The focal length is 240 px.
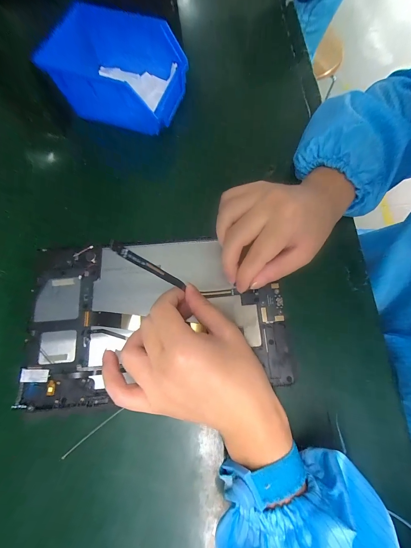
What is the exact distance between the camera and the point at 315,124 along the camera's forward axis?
25.6cm

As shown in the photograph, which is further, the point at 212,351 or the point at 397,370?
the point at 397,370

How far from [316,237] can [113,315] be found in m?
0.200

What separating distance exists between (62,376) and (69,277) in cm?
9.2

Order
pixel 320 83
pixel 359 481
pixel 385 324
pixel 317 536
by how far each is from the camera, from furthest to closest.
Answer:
pixel 320 83
pixel 385 324
pixel 359 481
pixel 317 536

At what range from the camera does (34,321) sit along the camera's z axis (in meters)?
0.231

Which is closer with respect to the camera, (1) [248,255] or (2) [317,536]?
(2) [317,536]

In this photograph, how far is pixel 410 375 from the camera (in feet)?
0.704

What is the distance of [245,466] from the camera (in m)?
0.166

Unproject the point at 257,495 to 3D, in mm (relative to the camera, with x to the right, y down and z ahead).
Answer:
(34, 144, 153)

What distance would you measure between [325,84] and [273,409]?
1027 mm

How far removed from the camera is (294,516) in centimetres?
14.3

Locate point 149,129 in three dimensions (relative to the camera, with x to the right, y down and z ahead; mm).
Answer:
(-70, -181, 307)

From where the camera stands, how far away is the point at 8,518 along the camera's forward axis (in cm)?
62.6

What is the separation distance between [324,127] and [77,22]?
0.328 m

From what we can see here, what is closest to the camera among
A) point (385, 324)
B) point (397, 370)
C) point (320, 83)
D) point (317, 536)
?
point (317, 536)

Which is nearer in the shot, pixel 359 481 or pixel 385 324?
pixel 359 481

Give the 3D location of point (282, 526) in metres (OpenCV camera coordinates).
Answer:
(0.047, 0.155, 0.144)

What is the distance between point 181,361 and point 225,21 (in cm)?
79.9

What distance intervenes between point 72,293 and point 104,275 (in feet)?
0.113

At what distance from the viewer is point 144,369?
0.177 metres

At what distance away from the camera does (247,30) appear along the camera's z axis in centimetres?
54.7

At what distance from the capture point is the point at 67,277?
24.4cm
